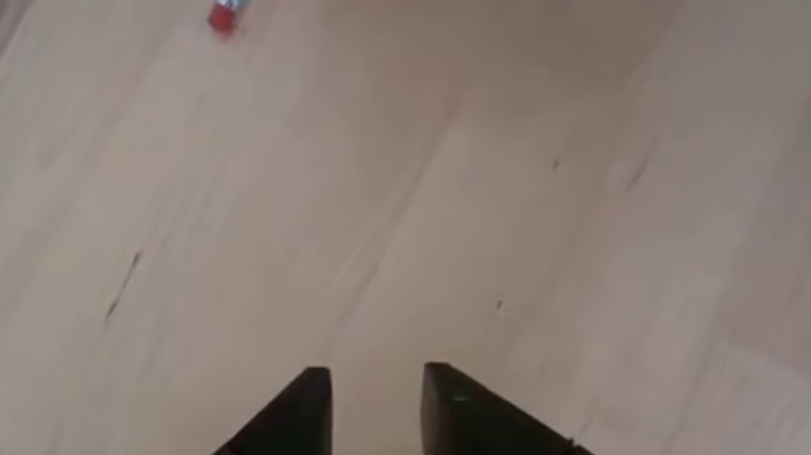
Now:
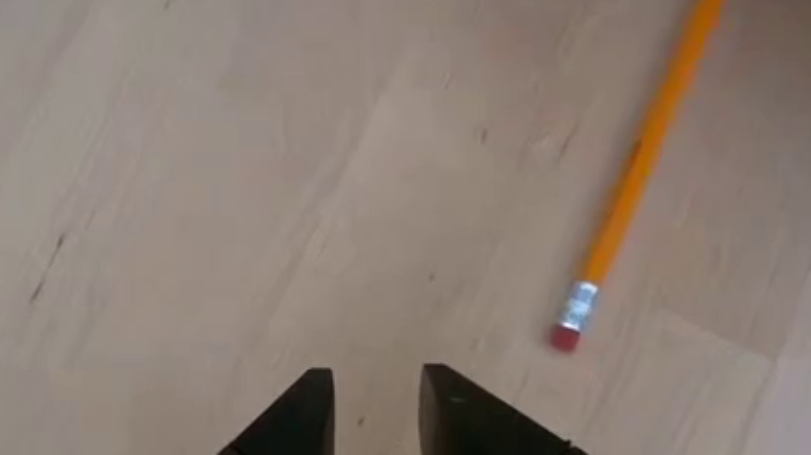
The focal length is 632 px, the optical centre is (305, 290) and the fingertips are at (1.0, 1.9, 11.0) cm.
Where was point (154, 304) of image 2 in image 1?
[223, 325]
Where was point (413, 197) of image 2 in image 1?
[484, 223]
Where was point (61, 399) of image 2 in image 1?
[131, 416]
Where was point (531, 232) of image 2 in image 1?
[606, 260]
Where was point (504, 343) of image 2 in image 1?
[575, 371]
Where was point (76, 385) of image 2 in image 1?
[146, 403]
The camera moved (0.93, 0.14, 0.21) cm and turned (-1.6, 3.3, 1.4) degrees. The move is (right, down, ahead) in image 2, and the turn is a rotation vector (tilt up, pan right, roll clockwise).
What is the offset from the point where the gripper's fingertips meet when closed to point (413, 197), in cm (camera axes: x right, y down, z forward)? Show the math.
Same point in image 1: (484, 223)
Lens distortion: small
Corrected for the turn = (484, 223) rotated by (1.6, -3.3, -1.4) degrees = (444, 202)
Parallax in x = 444 - 413 = 31 px
Pixels from centre = 444 - 305 = 139 px
Depth = (focal length × move right - pixels from centre × move ahead) / parallax = (632 × 0.93 - 139 × 0.21) / 31 = (587.76 - 29.19) / 31 = 558.57 / 31 = 18.0 cm
Right of the camera = (x - centre x) × depth / focal length = (413 - 305) × 18.0 / 632 = 3.1 cm
Down from the camera = (y - centre y) × depth / focal length = (197 - 290) × 18.0 / 632 = -2.6 cm
From the fingertips = (right, down, depth) - fingertips = (3.1, -2.6, 18.0) - (1.0, 1.9, 11.0) = (2.1, -4.5, 7.0) cm
Between the fingers? no
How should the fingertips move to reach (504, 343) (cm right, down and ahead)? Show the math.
Same point in image 1: (575, 371)
Lens distortion: small
Corrected for the turn = (575, 371) rotated by (1.6, -3.3, -1.4) degrees = (534, 345)
Parallax in x = 534 - 504 = 30 px
Pixels from centre = 534 - 305 = 229 px
Depth = (focal length × move right - pixels from centre × move ahead) / parallax = (632 × 0.93 - 229 × 0.21) / 30 = (587.76 - 48.09) / 30 = 539.67 / 30 = 18.0 cm
Right of the camera = (x - centre x) × depth / focal length = (504 - 305) × 18.0 / 632 = 5.7 cm
Down from the camera = (y - centre y) × depth / focal length = (343 - 290) × 18.0 / 632 = 1.5 cm
From the fingertips = (right, down, depth) - fingertips = (5.7, 1.5, 18.0) - (1.0, 1.9, 11.0) = (4.7, -0.4, 7.0) cm
Between the fingers? no
